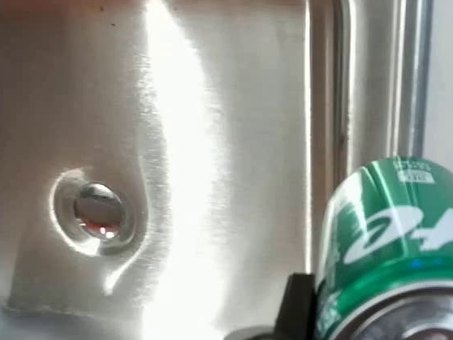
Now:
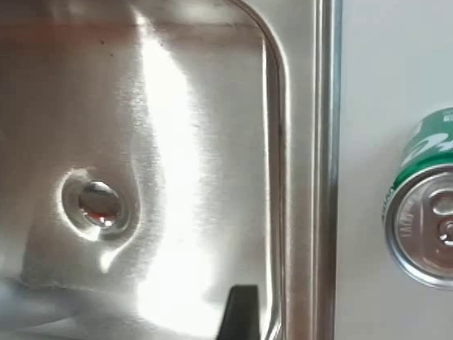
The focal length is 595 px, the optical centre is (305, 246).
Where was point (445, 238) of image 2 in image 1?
moved
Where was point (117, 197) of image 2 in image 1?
[120, 203]
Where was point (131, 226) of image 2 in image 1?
[137, 238]
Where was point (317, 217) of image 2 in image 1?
hidden
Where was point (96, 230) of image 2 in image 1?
[95, 243]
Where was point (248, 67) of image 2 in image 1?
[285, 34]
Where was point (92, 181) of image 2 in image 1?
[91, 183]
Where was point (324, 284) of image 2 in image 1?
hidden
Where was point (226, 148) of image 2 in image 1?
[255, 139]
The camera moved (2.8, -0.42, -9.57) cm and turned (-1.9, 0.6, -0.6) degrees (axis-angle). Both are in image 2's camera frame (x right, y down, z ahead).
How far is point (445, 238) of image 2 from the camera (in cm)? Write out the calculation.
In image 1: it moved, so can't triangulate
Estimated depth: about 25.0 cm
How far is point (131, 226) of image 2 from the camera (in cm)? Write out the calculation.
In image 1: (137, 238)
Lens distortion: small
Without the rotation = (137, 238) rotated by (1.9, -0.6, 0.6) degrees = (130, 216)
Shift in y = 216 - 226 = -10 px
Pixels from centre = 216 - 246 = -30 px
Depth = (focal length * move down - pixels from centre * move ahead) / shift = (595 * (-0.42) - (-30) * (-9.57)) / (-10) = (-249.9 - 287.1) / (-10) = -537 / (-10) = 53.7 cm
